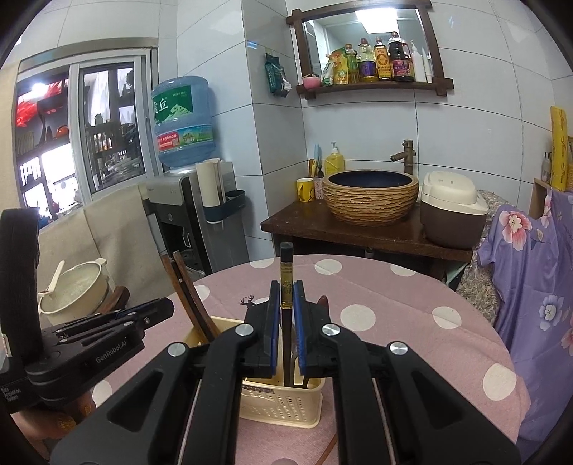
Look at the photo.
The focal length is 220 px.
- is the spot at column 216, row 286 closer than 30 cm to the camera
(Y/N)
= N
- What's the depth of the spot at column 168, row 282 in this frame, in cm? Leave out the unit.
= 106.7
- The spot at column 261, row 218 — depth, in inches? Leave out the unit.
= 38.6
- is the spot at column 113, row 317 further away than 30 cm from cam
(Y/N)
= N
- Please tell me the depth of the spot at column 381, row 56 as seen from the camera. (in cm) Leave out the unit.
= 66.4
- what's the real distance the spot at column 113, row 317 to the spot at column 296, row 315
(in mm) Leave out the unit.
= 159
